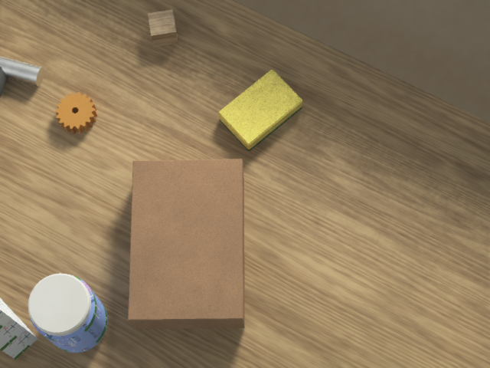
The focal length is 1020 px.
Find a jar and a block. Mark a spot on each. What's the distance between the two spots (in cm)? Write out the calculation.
Jar: at (67, 313), depth ≈ 117.8 cm
Block: at (163, 27), depth ≈ 138.6 cm
Gap across the image ≈ 37.3 cm
Depth gap = 138.6 - 117.8 = 20.8 cm
Total distance = √(gap across the image² + depth gap²) = √(37.3² + 20.8²) = 42.7 cm
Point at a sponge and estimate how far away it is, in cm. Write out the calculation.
Position in the image: (260, 110)
Edges: (232, 133), (289, 86)
Size in the image = √((289 - 232)² + (133 - 86)²) = 74 px
True size ≈ 10.0 cm
Distance = focal length · true size / size in the image = 1020 · 10.0 / 74 = 137.8 cm
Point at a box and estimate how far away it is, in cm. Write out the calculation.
Position in the image: (187, 244)
Edges: (185, 160), (186, 328)
Size in the image = √((186 - 185)² + (328 - 160)²) = 168 px
True size ≈ 21.1 cm
Distance = focal length · true size / size in the image = 1020 · 21.1 / 168 = 128.1 cm
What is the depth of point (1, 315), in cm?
113.4
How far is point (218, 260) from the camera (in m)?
1.253
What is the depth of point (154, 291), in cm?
124.3
